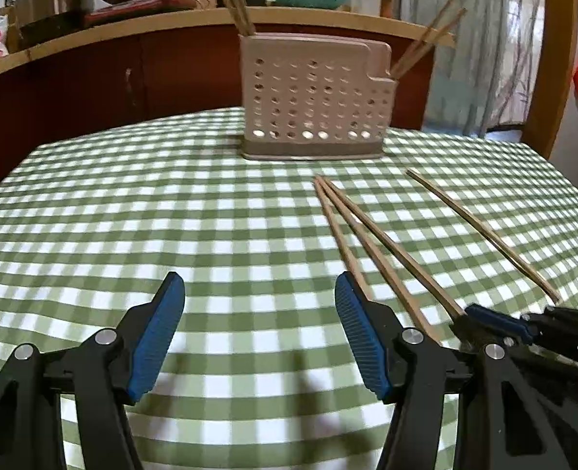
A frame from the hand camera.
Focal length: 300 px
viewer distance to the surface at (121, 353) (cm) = 7.2
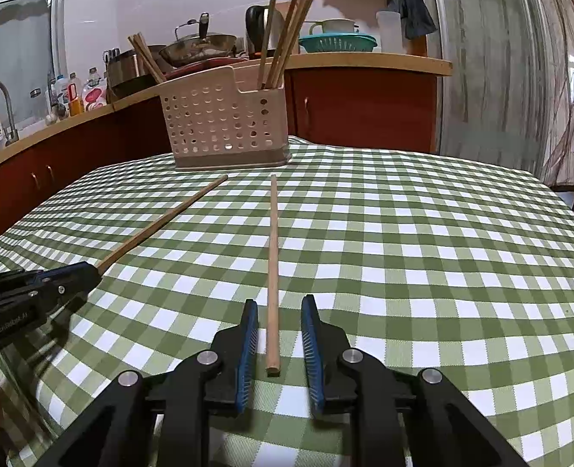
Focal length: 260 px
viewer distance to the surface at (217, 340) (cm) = 8.9
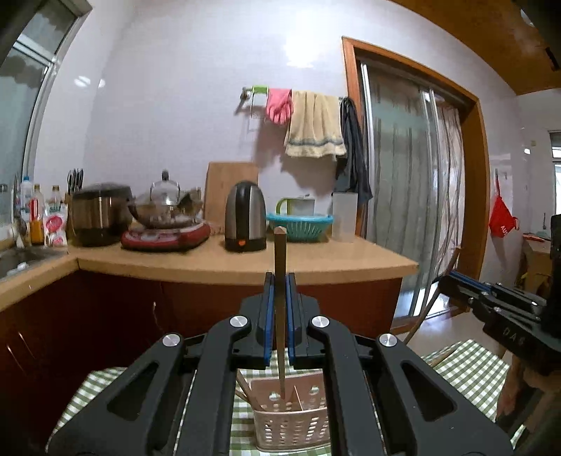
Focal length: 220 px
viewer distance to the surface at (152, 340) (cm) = 54.5
